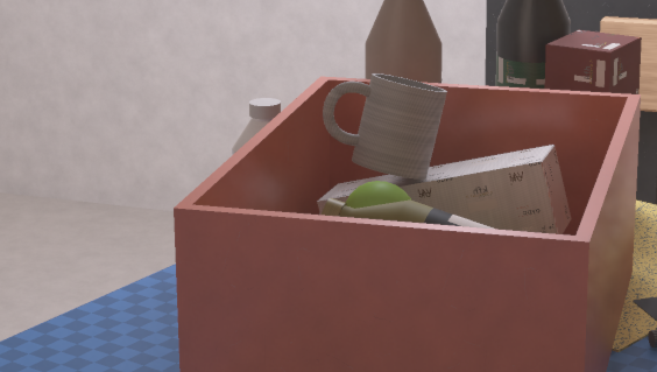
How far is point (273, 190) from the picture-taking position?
1.392m

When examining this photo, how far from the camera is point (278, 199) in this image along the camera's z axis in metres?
1.411

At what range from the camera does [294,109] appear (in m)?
1.443

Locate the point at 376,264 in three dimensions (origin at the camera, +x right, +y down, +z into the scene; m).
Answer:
(0.034, 0.055, 1.158)

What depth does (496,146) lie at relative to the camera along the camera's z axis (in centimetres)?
151.7

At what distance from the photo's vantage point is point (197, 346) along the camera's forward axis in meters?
1.217

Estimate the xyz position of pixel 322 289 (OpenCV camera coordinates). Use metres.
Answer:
(-0.005, 0.074, 1.175)

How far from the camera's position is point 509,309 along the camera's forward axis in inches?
44.94

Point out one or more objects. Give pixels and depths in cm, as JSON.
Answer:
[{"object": "mug", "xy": [391, 124], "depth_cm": 140.2}]

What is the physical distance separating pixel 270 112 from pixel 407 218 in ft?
1.089

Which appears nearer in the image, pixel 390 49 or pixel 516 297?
pixel 516 297

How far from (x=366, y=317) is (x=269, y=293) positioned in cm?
7.3

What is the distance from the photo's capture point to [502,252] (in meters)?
1.130

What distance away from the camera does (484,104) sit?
150.8 centimetres

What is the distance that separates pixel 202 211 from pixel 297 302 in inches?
3.75

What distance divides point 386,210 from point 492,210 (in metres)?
0.185

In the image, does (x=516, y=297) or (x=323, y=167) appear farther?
(x=323, y=167)
